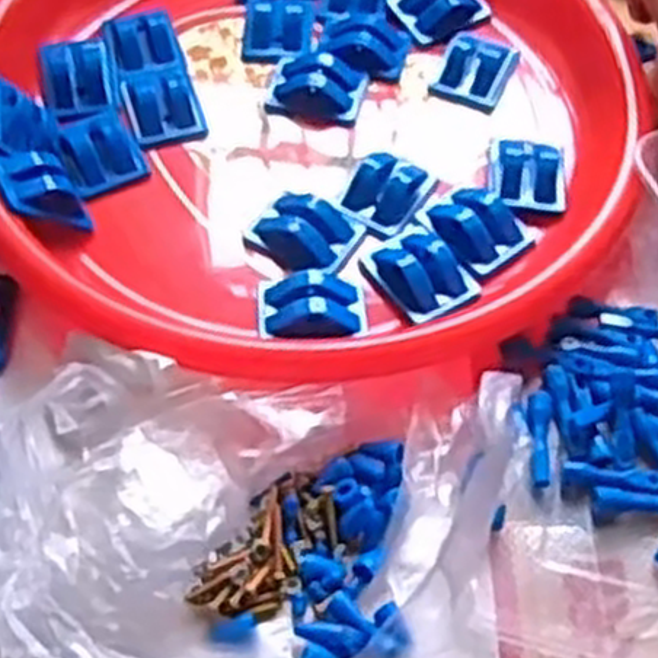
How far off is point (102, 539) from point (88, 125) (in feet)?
0.727

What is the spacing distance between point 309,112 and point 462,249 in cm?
10.7

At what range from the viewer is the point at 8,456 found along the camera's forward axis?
0.405 m

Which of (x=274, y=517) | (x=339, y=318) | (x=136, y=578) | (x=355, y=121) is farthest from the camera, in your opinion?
(x=355, y=121)

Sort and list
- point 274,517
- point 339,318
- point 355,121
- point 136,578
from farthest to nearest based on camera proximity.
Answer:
1. point 355,121
2. point 339,318
3. point 274,517
4. point 136,578

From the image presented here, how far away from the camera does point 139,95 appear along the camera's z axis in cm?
53.2

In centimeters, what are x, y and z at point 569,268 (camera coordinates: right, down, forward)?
(9.8, -2.5, 47.4)

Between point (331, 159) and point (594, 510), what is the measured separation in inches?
8.00

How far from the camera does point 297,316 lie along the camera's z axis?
461 mm

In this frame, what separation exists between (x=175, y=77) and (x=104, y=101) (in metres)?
0.035

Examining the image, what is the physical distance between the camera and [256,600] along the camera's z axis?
0.402 meters

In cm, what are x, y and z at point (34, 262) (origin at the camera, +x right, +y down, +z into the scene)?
(-11.4, -2.6, 45.0)

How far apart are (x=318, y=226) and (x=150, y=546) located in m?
0.167

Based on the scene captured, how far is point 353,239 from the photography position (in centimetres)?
49.4

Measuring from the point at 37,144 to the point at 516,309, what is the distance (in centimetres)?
22.0

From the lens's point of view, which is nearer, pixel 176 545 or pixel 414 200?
pixel 176 545

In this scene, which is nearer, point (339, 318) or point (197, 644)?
point (197, 644)

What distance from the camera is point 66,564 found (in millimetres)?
380

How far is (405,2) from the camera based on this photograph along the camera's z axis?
58.1cm

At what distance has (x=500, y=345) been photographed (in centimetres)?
46.4

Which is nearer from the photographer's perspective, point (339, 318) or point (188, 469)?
point (188, 469)

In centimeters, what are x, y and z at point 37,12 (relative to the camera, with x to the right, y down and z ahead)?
(-14.0, -15.2, 55.5)

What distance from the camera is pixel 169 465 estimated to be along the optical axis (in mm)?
402
